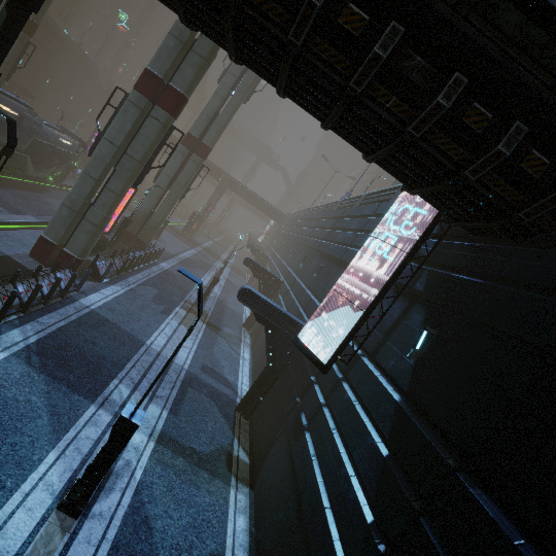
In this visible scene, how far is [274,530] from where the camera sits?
29.6 ft

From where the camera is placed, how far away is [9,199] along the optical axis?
862 inches

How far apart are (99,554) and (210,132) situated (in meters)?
24.5

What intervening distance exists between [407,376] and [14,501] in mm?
8704

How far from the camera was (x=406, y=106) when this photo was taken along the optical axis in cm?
582

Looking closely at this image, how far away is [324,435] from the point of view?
919cm

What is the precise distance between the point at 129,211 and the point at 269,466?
41.7 metres

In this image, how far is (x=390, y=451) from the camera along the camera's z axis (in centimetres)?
720

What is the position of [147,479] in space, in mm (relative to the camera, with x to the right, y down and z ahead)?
(-3524, 5397, 8952)

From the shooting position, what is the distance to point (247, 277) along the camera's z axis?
169 feet

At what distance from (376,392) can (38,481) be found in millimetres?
7870

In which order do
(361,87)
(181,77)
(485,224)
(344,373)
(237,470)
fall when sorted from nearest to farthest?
(361,87) < (485,224) < (344,373) < (237,470) < (181,77)

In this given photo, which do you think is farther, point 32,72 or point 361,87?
point 32,72

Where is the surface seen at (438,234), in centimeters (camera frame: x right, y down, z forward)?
(487, -136, 1032)

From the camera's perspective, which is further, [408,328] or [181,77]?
[181,77]

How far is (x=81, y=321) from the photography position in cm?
1310

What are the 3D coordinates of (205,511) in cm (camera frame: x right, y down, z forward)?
(-203, 642, 932)

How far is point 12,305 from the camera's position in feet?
35.2

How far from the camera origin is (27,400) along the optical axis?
853 cm

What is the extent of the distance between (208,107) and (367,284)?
63.6ft

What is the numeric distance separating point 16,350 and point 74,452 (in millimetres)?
3859

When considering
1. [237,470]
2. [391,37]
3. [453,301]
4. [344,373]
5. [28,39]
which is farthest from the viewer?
[28,39]

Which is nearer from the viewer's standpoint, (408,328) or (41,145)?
(408,328)
